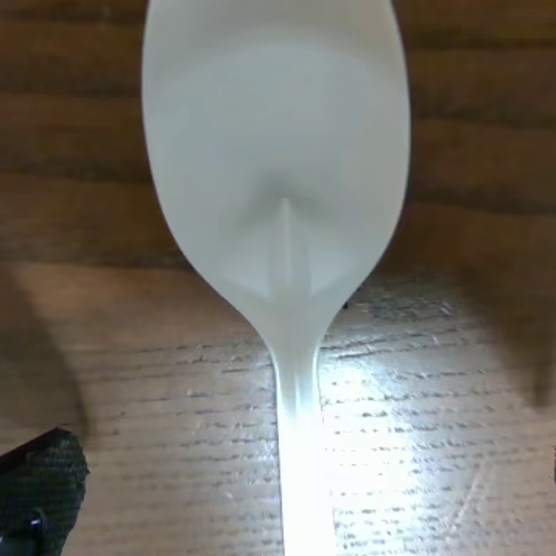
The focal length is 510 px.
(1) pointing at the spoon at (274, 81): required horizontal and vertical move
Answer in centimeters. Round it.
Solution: 0 cm to the left, 7 cm up
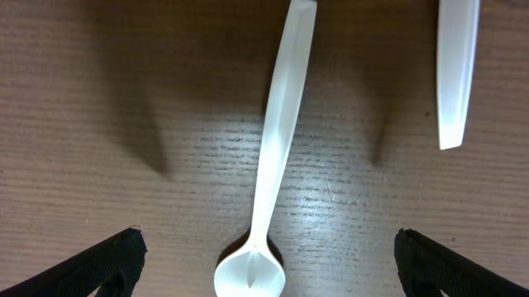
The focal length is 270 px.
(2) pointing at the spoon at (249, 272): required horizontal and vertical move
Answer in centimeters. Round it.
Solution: 1 cm to the left, 4 cm down
